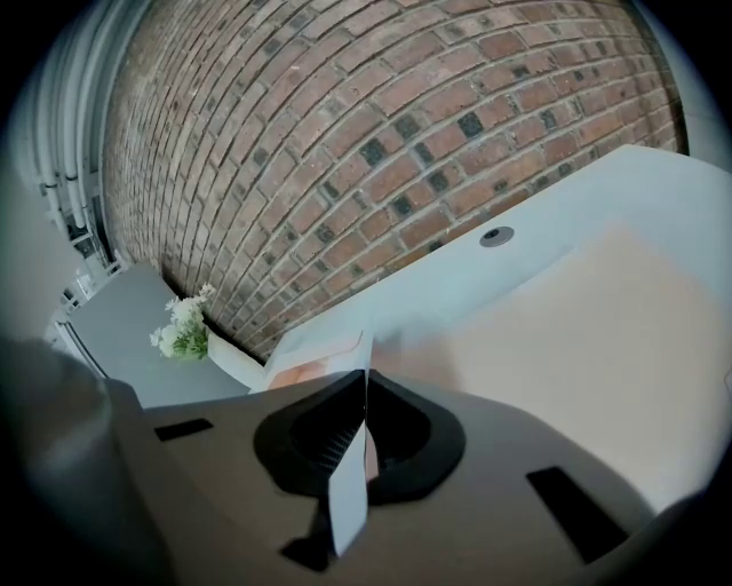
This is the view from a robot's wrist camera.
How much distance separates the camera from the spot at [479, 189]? ~278 millimeters
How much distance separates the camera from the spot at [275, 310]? ~591 millimeters
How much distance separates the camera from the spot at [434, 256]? ~339 millimeters
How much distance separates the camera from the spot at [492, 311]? ~169 millimeters
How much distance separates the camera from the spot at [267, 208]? ~371 millimeters
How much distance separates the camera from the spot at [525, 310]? ~139 millimeters
